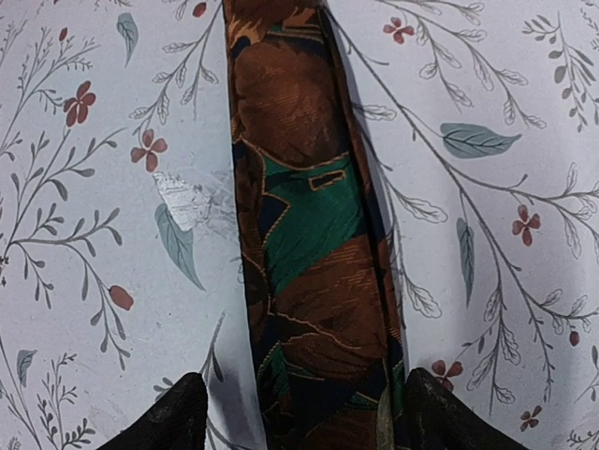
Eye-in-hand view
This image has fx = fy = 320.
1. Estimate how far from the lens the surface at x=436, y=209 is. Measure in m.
0.099 m
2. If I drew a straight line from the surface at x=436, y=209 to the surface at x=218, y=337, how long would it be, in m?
0.084 m
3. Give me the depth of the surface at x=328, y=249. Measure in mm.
90 mm
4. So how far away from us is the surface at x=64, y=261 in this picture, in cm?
10.4 cm
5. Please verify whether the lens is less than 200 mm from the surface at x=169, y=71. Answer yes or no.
Yes
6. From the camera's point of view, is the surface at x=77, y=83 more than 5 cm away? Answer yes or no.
Yes
